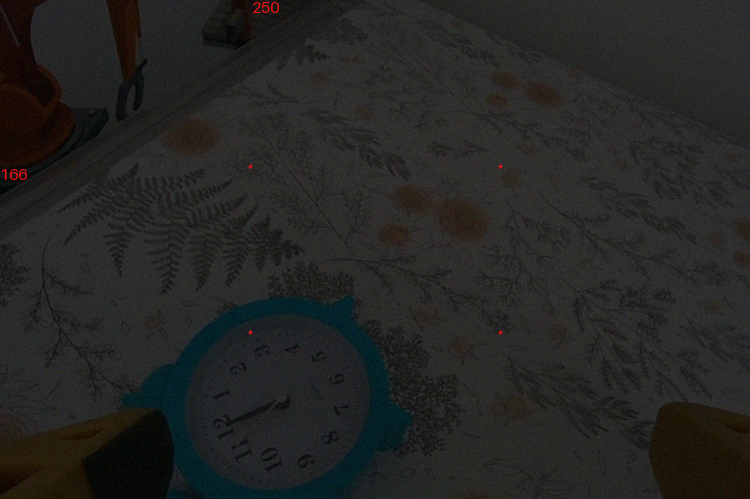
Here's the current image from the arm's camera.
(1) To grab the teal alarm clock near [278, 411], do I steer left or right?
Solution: left
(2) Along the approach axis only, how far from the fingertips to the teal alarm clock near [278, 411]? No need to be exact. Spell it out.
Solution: one hundred sixteen millimetres
